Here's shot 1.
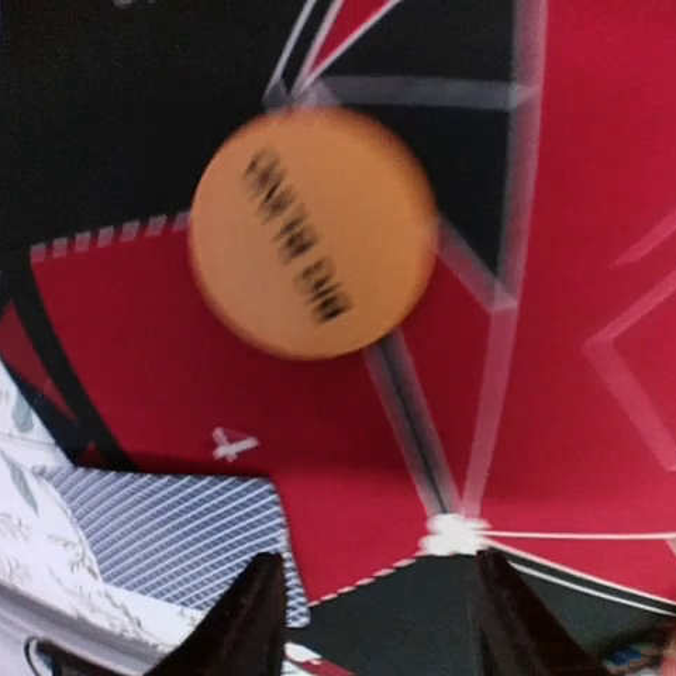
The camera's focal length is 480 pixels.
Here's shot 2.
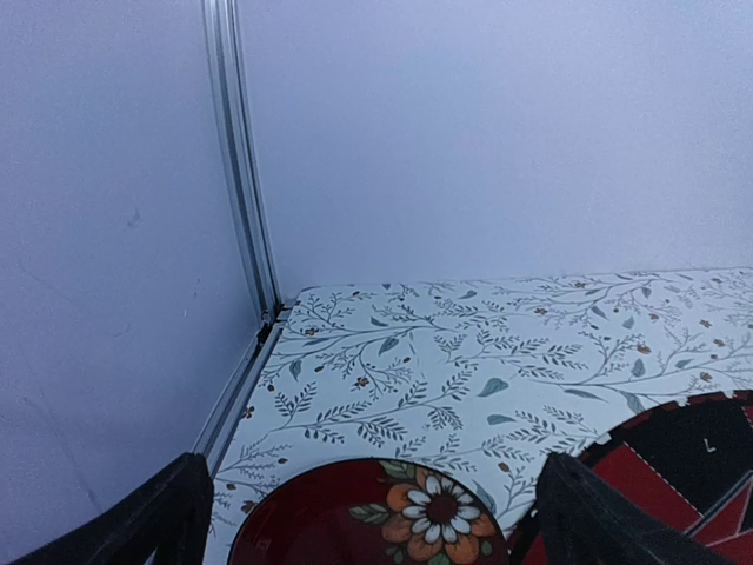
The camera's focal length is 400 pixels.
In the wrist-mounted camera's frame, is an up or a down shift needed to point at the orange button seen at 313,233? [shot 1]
up

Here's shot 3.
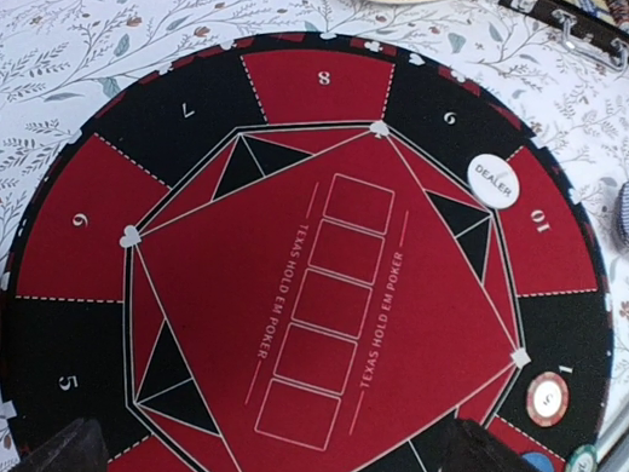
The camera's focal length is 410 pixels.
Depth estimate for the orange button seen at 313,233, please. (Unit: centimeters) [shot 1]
9.0 centimeters

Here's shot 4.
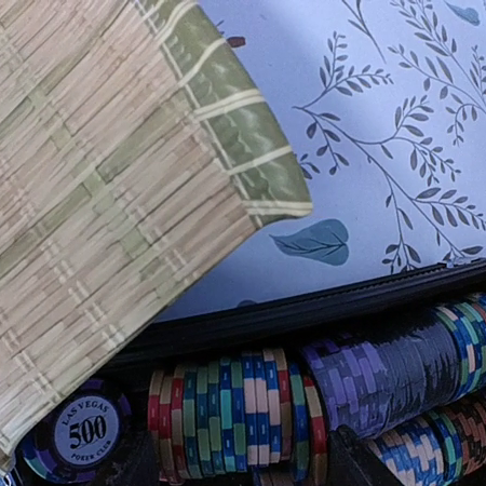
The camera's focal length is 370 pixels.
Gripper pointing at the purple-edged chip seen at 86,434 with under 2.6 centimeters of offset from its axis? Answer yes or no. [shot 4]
no

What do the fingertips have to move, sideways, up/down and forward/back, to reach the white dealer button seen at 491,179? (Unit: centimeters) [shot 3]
right by 17.2 centimeters, up by 0.2 centimeters and forward by 22.3 centimeters

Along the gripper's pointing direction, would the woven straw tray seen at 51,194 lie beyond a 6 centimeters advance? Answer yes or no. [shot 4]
no

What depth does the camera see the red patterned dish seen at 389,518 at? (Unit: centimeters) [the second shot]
22.0 centimeters

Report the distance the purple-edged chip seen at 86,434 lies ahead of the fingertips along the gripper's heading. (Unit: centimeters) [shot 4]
0.8 centimeters

